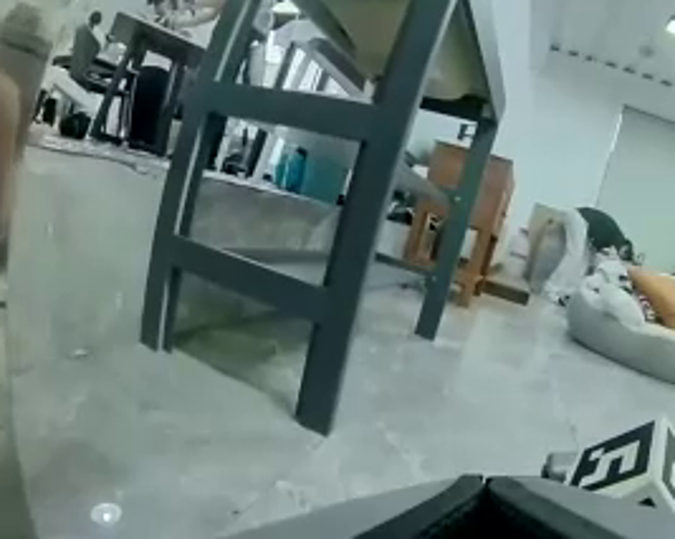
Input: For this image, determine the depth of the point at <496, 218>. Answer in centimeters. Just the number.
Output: 177.4
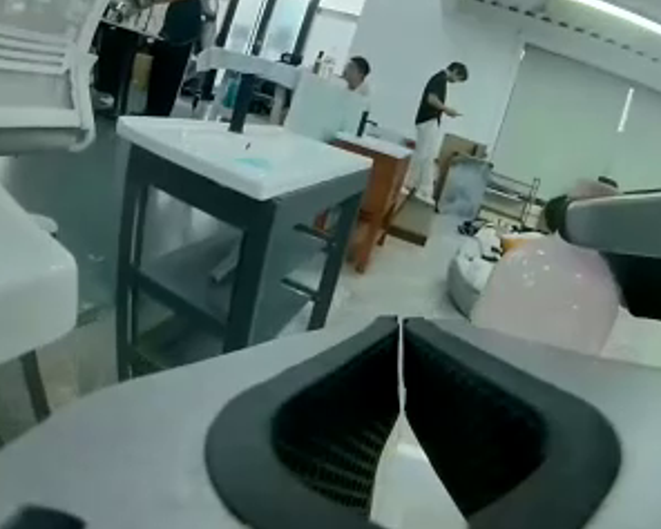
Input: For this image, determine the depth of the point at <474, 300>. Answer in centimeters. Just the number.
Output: 180.7
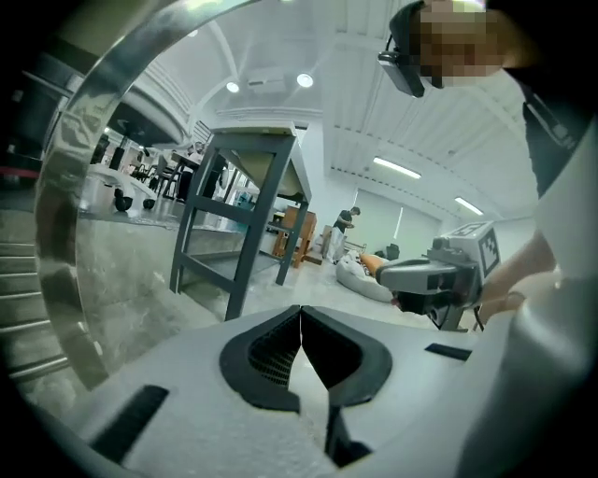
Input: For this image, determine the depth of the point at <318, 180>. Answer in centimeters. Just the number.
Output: 456.5
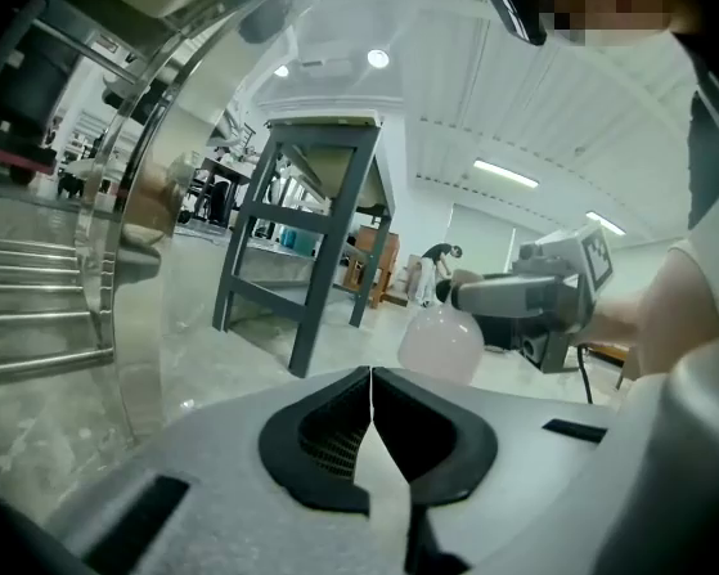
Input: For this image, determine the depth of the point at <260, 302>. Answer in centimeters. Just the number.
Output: 55.3
